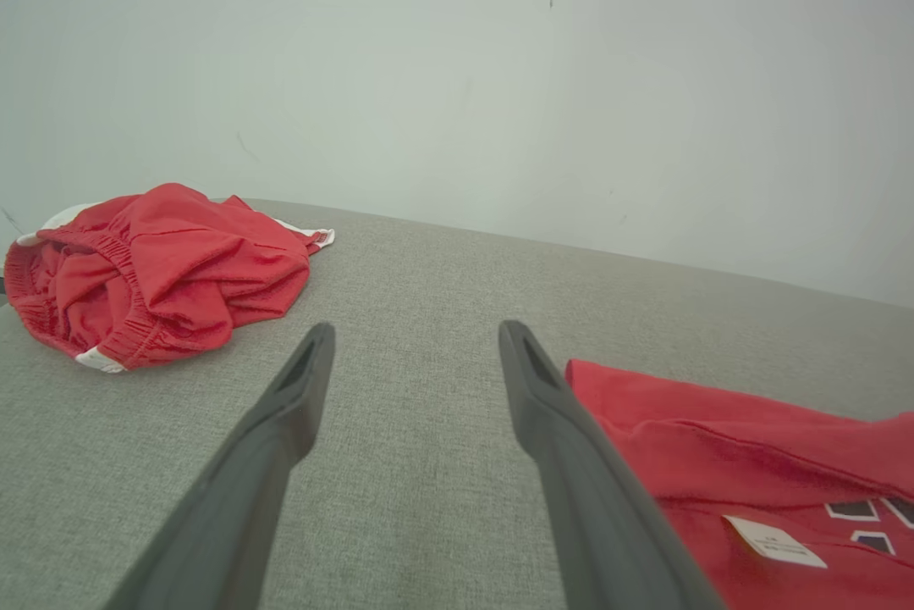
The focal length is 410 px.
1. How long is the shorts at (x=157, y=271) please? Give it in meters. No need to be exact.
0.23m
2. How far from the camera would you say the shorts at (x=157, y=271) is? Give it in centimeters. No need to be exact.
23cm
